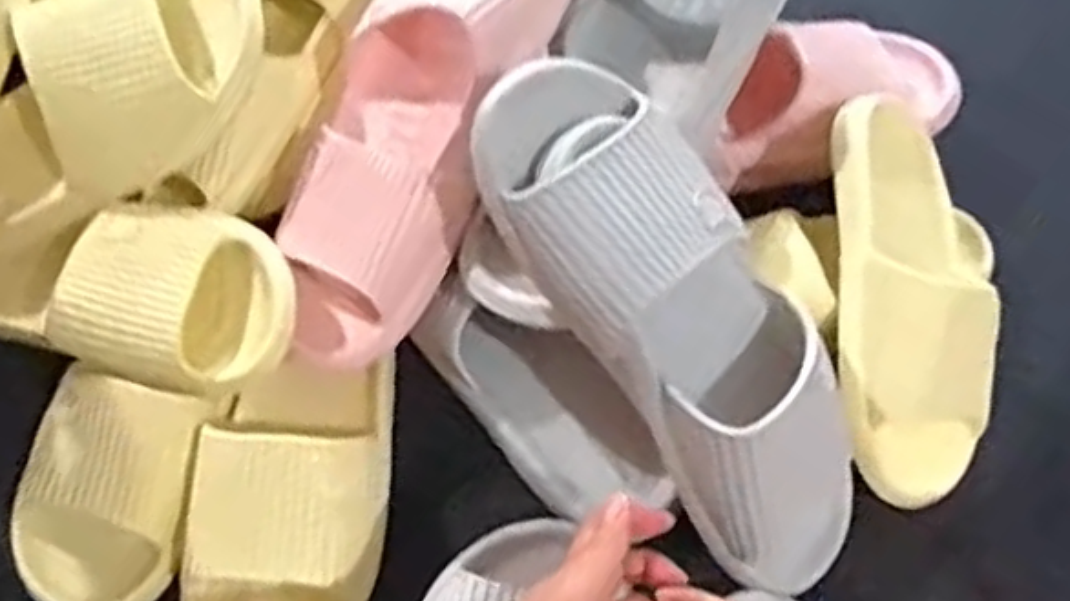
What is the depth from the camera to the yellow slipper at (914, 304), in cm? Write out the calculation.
Opposite edges: (906, 110), (911, 511)
Physical size parallel to the image plane ~ 23.0 cm
Apparent size = sqrt((911 - 906)**2 + (511 - 110)**2) = 401 px
Focal length ~ 1050 px
Distance = focal length * physical size / apparent size = 1050 * 23.0 / 401 = 60.2 cm
